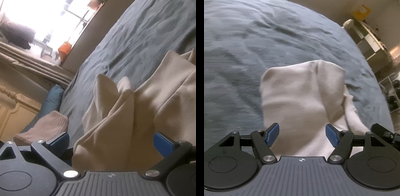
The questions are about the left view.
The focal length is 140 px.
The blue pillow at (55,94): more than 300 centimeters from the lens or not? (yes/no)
No

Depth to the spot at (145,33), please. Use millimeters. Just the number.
401

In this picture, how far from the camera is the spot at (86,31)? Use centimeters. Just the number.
160.8

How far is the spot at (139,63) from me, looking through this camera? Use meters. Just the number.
0.359

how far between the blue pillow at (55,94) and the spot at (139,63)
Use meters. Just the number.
1.119

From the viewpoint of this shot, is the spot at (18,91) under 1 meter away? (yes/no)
No

